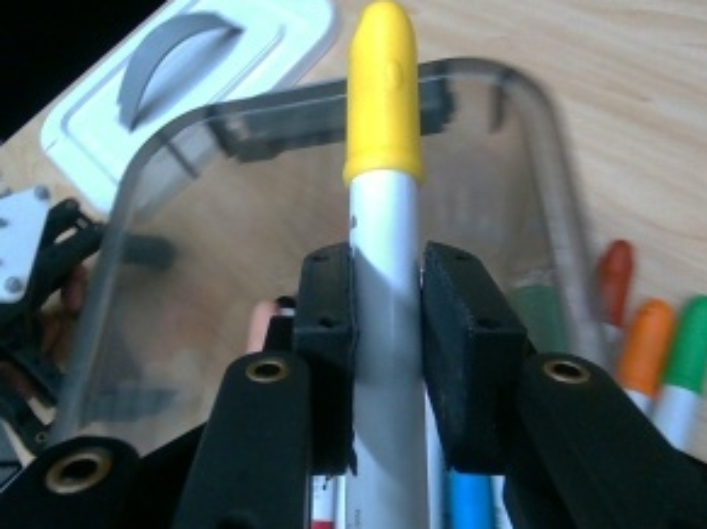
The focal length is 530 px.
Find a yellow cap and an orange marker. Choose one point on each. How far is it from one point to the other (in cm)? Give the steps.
Yellow cap: at (382, 127), depth ≈ 11.9 cm
Orange marker: at (652, 331), depth ≈ 23.4 cm
Difference across the image ≈ 14.4 cm
Depth difference = 23.4 − 11.9 = 11.5 cm
Total distance = √(difference across the image² + depth difference²) = √(14.4² + 11.5²) = 18.4 cm
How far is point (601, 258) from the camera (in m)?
0.26
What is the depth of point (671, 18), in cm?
32.5
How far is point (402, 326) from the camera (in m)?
0.10
